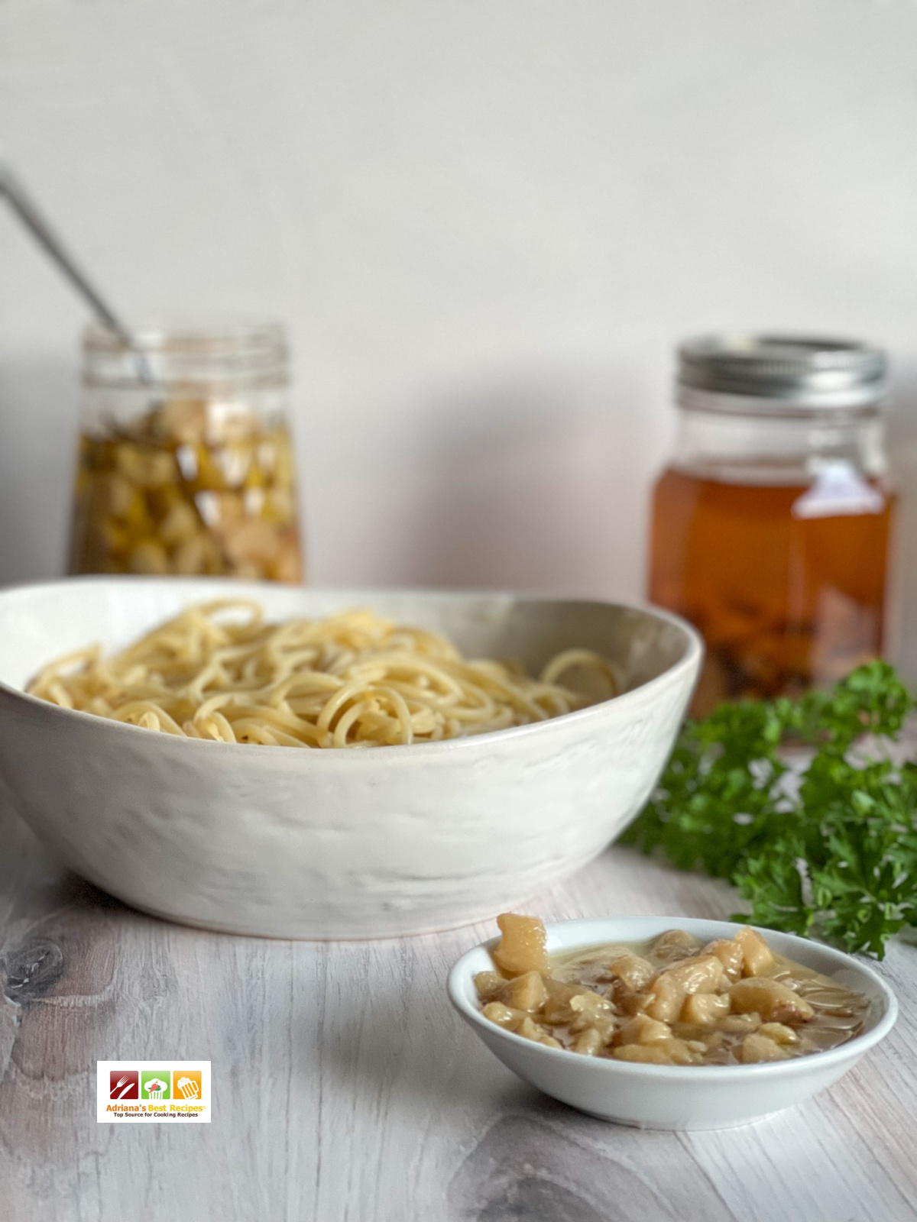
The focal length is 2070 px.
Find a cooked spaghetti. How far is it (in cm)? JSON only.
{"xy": [311, 682], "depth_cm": 60.2}
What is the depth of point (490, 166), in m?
0.790
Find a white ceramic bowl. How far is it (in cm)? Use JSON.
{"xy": [676, 1081], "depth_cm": 47.0}
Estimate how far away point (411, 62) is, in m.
0.777
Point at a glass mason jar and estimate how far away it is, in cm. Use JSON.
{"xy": [774, 511], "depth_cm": 72.4}
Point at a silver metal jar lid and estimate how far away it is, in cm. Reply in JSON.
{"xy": [779, 372], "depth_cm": 71.6}
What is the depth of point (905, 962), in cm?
56.4
